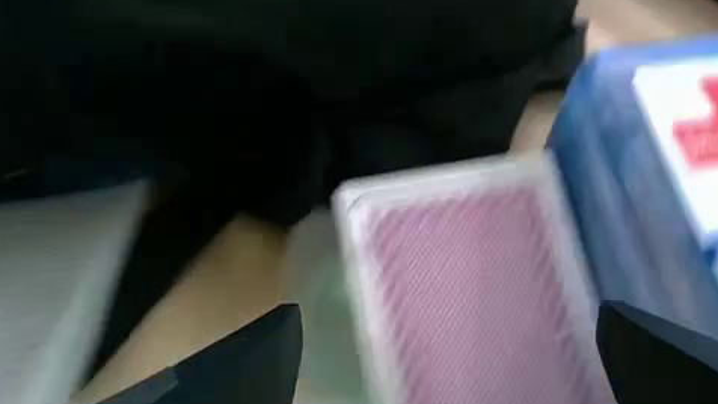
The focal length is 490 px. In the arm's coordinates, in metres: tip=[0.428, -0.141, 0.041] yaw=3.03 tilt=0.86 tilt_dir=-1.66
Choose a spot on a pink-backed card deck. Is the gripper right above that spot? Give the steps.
Pink-backed card deck: at (475, 330)
Going straight down, the gripper lands at: (452, 348)
Gap right in the picture ~ 0.006 m
Gap up in the picture ~ 0.005 m
Picture right, in the arm's axes = (cos(yaw), sin(yaw)) = (cos(3.03), sin(3.03)) = (-0.994, 0.111)
Picture up, in the arm's axes = (-sin(yaw), cos(yaw)) = (-0.111, -0.994)
Move = gap right * picture right + gap up * picture up = 0.006 * (-0.994, 0.111) + 0.005 * (-0.111, -0.994) = (-0.007, -0.004) m
New position = tip + move = (0.428, -0.141) + (-0.007, -0.004) = (0.421, -0.145) m
Length of the move = sqrt((-0.007)**2 + (-0.004)**2) = 0.008 m
Lined up (within 0.02 m)? 0.008 < 0.02, so yes
